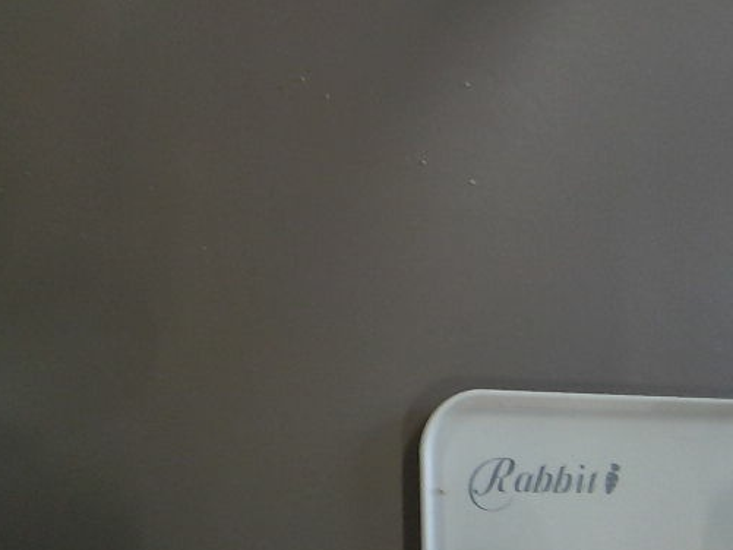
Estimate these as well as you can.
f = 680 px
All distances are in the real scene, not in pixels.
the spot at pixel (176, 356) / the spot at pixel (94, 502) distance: 3 inches.
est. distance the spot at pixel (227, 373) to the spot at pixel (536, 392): 7 inches.
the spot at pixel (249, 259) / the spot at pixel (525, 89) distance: 8 inches.
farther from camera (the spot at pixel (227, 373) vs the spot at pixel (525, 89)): The spot at pixel (525, 89).
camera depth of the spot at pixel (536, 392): 16 inches.
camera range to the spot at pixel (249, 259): 15 inches.
